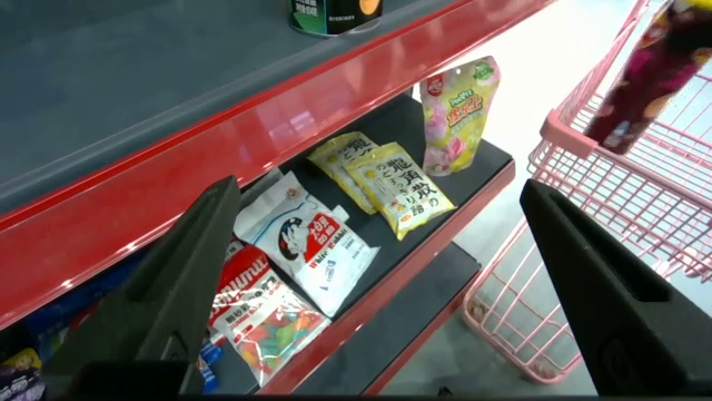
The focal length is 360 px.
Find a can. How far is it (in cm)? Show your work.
Pixel: (319, 17)
Edge pixels: (289, 18), (376, 18)
Apparent size = 376 - 289 = 87 px
Physical size: about 5.7 cm
Distance = focal length * physical size / apparent size = 360 * 5.7 / 87 = 23.6 cm
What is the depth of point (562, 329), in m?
0.935
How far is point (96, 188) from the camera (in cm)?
16.2
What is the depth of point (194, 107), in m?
0.187
